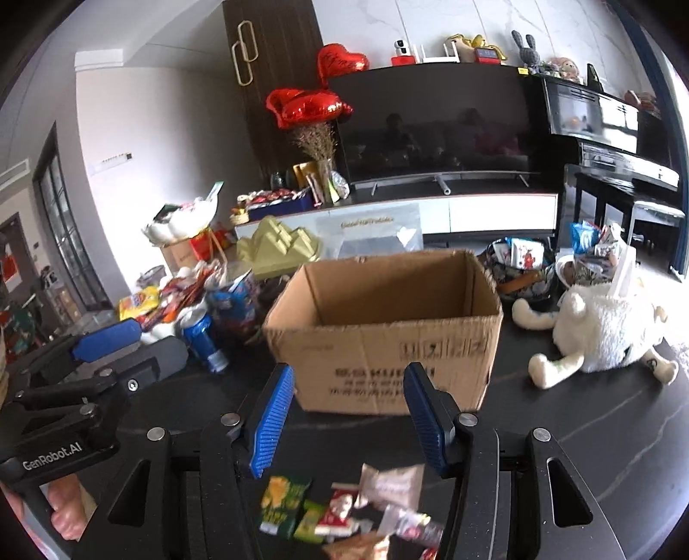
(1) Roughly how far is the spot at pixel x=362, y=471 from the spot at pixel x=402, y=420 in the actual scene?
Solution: 8.8 cm
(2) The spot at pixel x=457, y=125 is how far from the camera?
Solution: 120.7 cm
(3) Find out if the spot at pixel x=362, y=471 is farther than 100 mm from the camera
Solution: yes
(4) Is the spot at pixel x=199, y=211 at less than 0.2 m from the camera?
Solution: no
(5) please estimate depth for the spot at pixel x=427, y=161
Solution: 138.9 cm
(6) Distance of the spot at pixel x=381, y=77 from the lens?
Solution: 110.7 cm
